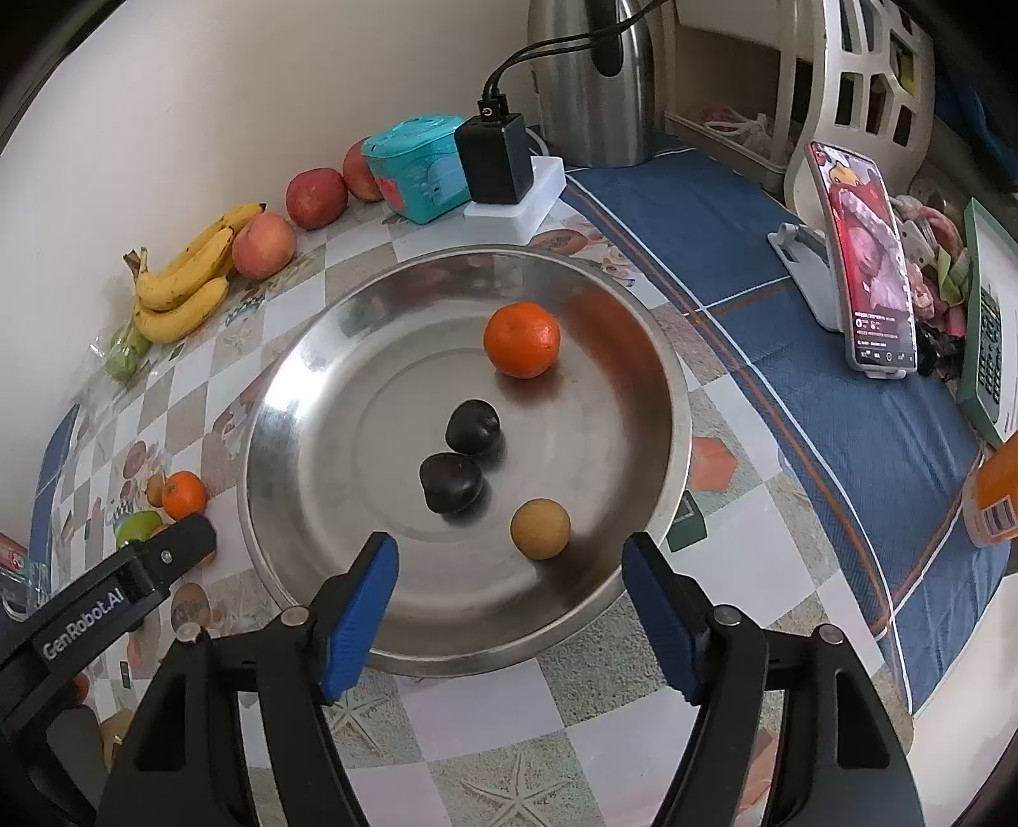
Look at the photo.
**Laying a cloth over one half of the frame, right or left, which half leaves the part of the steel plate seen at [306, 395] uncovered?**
right

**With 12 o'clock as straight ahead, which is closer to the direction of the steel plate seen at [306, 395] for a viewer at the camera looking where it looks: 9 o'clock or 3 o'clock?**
9 o'clock

